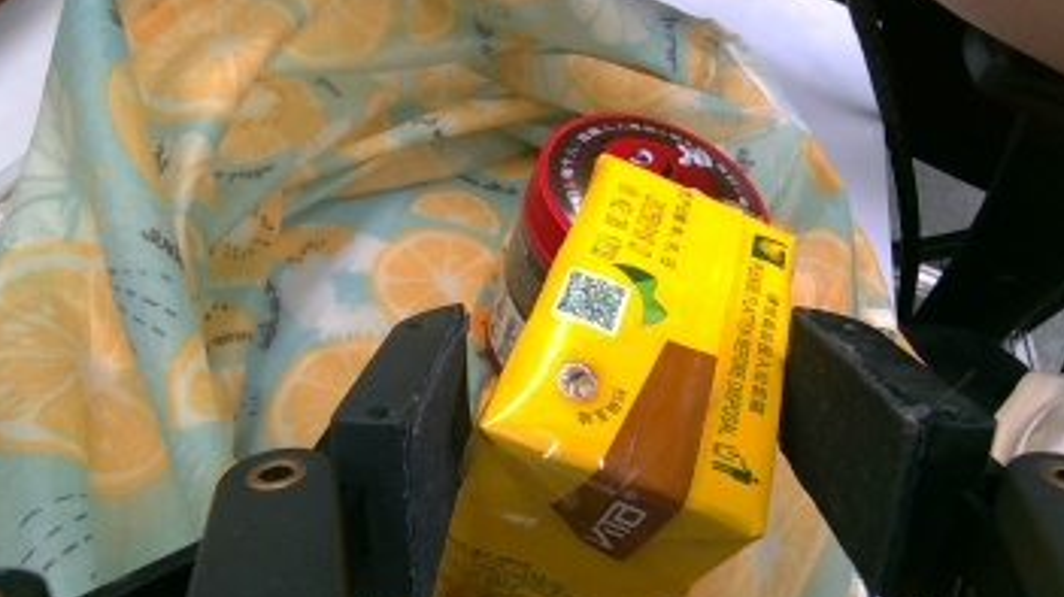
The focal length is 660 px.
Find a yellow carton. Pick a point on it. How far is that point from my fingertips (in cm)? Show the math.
Where the fingertips would meet: at (619, 386), depth ~ 11.2 cm
Yellow carton: at (619, 450), depth ~ 8.6 cm
Forward = object depth - fingertip depth = 8.6 - 11.2 = -2.6 cm
Right of the fingertips ~ -0.2 cm
Down from the fingertips ~ 0.7 cm
Straight-line distance = sqrt(forward**2 + right**2 + down**2) = sqrt((-2.6)**2 + (-0.2)**2 + 0.7**2) = 2.7 cm
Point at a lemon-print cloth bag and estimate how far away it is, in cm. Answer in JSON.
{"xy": [289, 131], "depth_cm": 19.7}
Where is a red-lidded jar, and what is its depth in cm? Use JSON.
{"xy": [656, 143], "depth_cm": 18.1}
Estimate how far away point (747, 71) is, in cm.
24.0
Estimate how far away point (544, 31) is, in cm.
21.9
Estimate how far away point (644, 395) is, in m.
0.091
